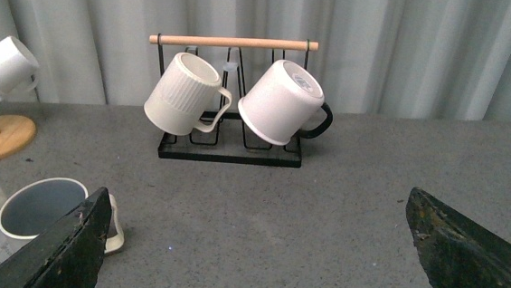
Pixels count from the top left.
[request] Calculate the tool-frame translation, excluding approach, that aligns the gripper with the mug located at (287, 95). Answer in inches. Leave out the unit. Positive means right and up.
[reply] (2.9, -5.5)
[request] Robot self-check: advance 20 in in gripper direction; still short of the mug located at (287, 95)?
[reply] no
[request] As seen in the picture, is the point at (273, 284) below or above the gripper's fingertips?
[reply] below
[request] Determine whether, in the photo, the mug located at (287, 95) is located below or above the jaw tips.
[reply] above
